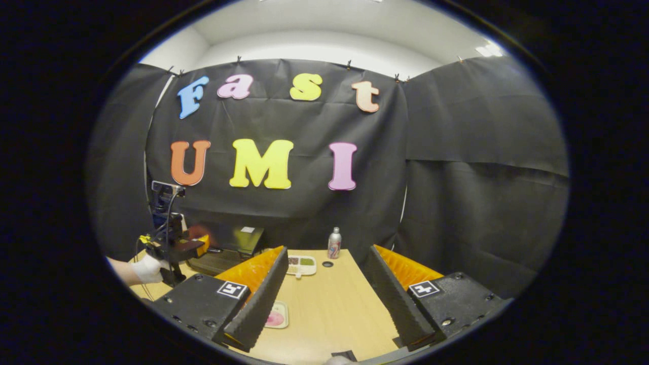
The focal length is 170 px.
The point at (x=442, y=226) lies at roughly 65 cm from the camera.
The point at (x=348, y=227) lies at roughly 95 cm from the camera.
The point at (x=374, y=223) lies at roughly 98 cm from the camera.
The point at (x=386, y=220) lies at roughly 100 cm from the camera.
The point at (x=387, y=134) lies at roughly 98 cm from the camera.
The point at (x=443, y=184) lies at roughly 68 cm from the camera.
